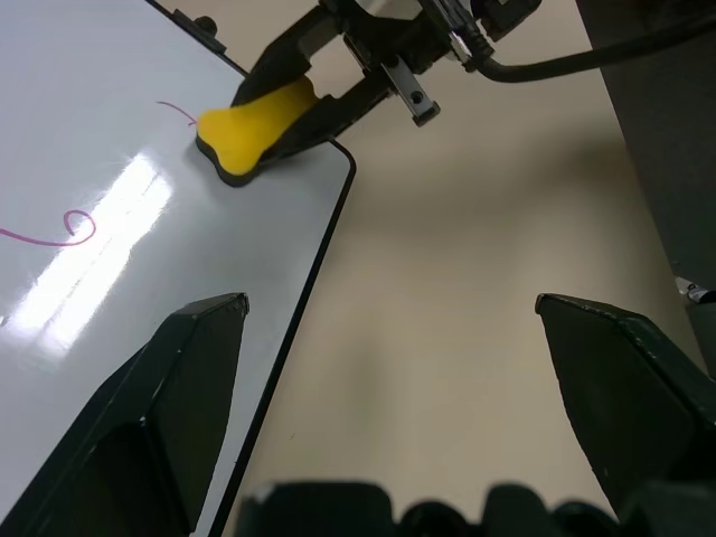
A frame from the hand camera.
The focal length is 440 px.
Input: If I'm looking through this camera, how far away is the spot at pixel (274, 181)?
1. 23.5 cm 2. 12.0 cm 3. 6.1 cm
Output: 1
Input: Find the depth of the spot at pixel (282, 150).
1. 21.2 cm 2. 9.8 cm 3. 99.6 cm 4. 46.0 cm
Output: 1
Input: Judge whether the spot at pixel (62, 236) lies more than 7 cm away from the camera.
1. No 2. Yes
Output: 2
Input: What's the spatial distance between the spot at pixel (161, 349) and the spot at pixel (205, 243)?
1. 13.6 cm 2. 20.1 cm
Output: 1
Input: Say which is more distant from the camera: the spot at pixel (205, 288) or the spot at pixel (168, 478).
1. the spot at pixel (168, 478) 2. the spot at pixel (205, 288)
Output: 2
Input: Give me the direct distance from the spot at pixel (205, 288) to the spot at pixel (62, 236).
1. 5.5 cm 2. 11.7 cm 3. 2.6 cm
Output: 1
